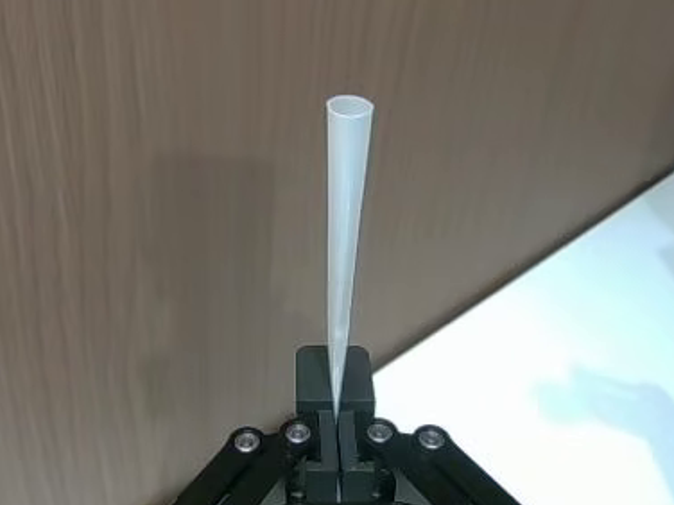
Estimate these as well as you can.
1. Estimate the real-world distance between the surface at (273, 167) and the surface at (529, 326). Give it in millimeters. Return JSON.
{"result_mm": 271}
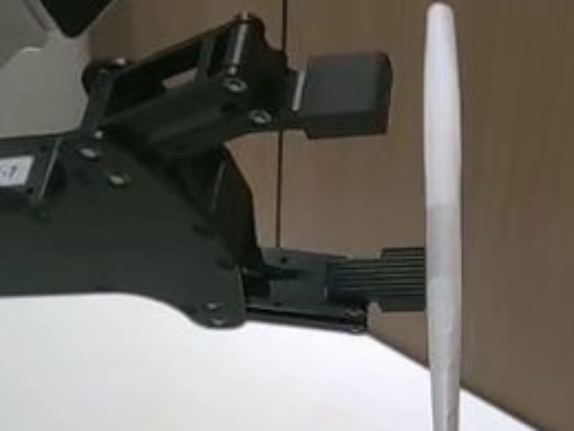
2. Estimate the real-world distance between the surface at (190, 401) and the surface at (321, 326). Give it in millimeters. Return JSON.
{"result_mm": 301}
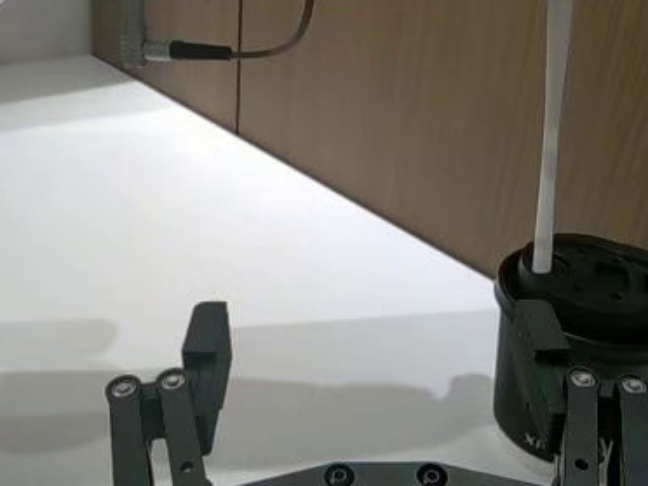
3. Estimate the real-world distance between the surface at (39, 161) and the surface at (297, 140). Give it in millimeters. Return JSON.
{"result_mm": 248}
